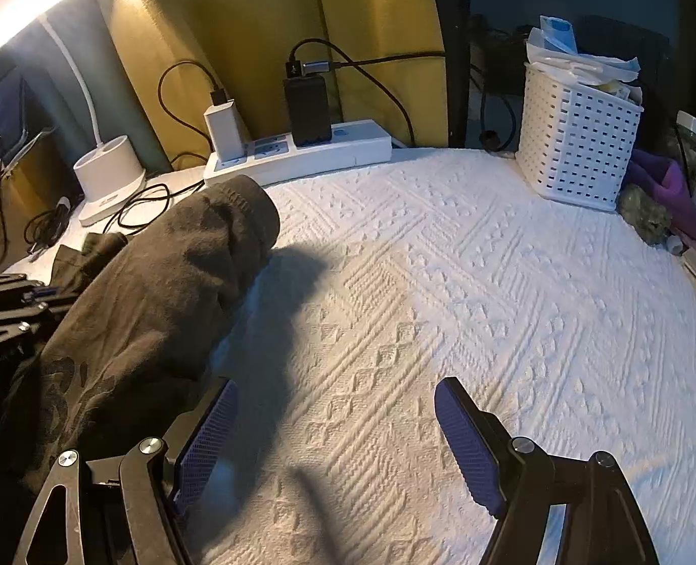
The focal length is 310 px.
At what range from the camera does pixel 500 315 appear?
16.1cm

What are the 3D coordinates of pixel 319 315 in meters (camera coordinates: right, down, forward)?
(-0.016, 0.019, 0.173)

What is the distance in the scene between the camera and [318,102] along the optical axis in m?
0.25

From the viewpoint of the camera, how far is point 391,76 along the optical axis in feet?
0.83

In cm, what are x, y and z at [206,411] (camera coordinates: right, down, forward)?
(-4.3, 3.9, 8.2)

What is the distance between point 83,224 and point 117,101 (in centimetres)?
16.2

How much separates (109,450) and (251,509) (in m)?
0.07

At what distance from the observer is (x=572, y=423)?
112 mm

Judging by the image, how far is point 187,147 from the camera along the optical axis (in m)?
0.33

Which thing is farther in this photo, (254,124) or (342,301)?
(254,124)

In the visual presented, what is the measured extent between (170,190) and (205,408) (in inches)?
12.26

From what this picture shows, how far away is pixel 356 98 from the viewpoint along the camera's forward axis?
11.44 inches

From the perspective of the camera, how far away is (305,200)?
0.838 ft

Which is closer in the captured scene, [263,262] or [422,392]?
[422,392]

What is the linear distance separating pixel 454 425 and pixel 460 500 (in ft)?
0.14

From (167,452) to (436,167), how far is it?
29.7 centimetres

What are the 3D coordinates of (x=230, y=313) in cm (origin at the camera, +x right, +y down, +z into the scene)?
(-6.6, 1.7, 16.6)

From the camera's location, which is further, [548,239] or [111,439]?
[548,239]

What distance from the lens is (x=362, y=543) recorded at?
9.2 cm

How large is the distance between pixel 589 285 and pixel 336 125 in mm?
283

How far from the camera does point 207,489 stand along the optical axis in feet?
0.36

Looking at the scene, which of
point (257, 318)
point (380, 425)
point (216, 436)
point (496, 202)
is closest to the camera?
point (216, 436)

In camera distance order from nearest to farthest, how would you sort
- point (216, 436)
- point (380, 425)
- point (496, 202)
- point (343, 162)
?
point (216, 436), point (380, 425), point (496, 202), point (343, 162)
